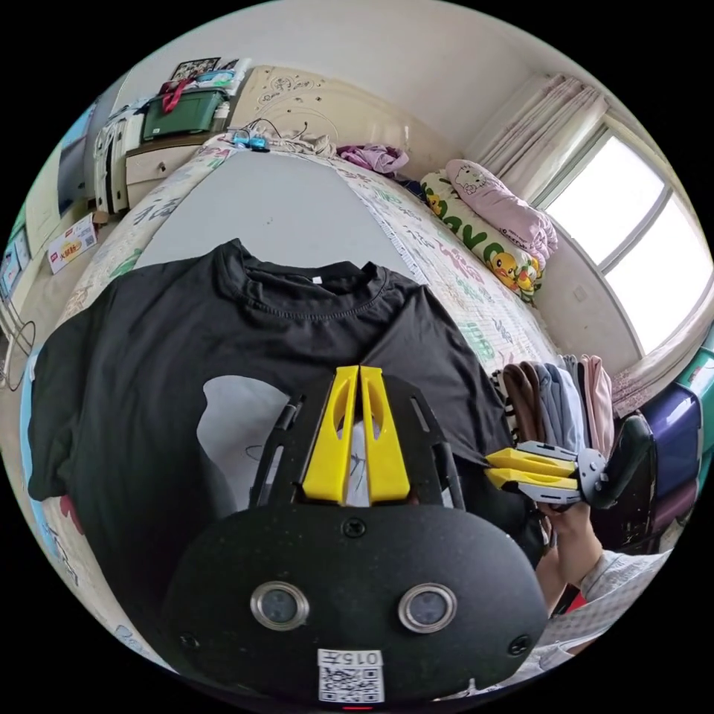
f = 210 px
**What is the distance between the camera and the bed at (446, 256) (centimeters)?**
about 64.8 centimeters

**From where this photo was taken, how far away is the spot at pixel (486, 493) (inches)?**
about 8.6 inches

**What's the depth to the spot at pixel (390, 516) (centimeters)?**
about 4.8 centimeters

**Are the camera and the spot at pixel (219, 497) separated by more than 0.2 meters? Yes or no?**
no

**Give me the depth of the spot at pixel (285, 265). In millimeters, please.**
about 272 millimeters

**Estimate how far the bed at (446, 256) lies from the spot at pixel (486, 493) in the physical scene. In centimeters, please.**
about 71.5 centimeters

